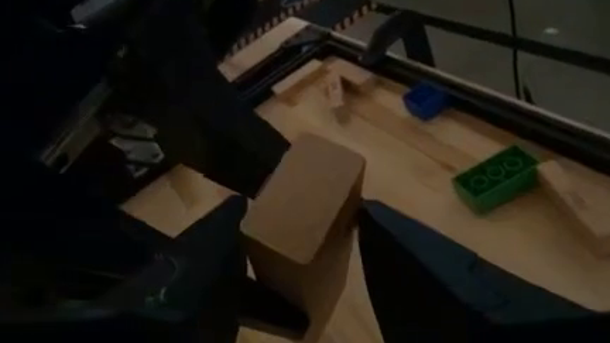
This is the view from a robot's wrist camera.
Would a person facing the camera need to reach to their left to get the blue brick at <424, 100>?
Yes
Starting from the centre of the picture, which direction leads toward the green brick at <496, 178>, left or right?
Right
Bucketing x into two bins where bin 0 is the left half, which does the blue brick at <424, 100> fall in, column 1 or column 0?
Column 1
